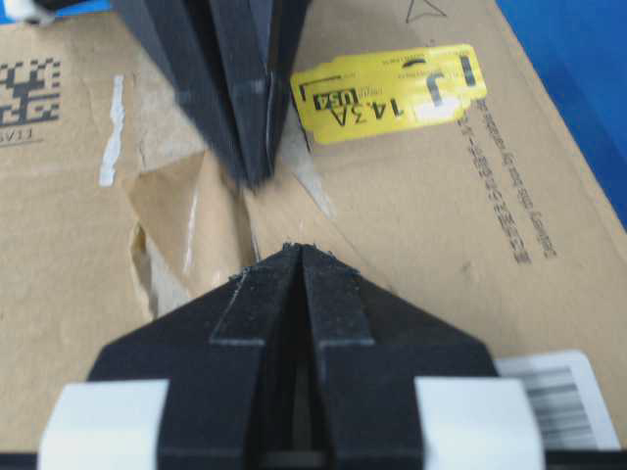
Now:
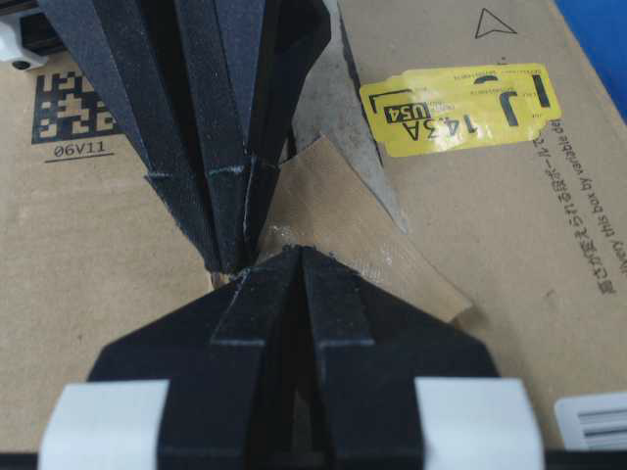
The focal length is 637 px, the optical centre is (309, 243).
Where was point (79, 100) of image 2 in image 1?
[11, 90]
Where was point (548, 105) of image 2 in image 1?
[474, 84]
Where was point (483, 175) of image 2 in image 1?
[406, 154]
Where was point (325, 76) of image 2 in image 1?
hidden
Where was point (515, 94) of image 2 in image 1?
[442, 76]
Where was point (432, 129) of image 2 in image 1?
[359, 115]
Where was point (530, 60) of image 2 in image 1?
[459, 41]
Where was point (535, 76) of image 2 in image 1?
[463, 57]
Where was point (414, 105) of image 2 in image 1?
[343, 91]
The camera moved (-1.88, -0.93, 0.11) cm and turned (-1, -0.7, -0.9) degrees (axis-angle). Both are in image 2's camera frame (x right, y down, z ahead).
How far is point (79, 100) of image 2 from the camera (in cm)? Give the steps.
Same point in image 1: (11, 90)
Lens distortion: small
Corrected for the turn = (11, 90) rotated by (1, 0.7, 0.9) degrees = (22, 74)
Disparity in x = 22 - 79 = -57 px
Pixels from centre = 22 - 309 = -287 px
Depth = (focal length * move right - pixels from centre * move ahead) / disparity = (637 * (-1.88) - (-287) * 0.11) / (-57) = (-1197.56 - (-31.57)) / (-57) = -1165.99 / (-57) = 20.5 cm
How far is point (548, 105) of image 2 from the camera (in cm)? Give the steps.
Same point in image 1: (474, 84)
Lens distortion: small
Corrected for the turn = (474, 84) rotated by (1, 0.7, 0.9) degrees = (486, 74)
Disparity in x = 486 - 548 = -62 px
Pixels from centre = 486 - 309 = 177 px
Depth = (focal length * move right - pixels from centre * move ahead) / disparity = (637 * (-1.88) - 177 * 0.11) / (-62) = (-1197.56 - 19.47) / (-62) = -1217.03 / (-62) = 19.6 cm
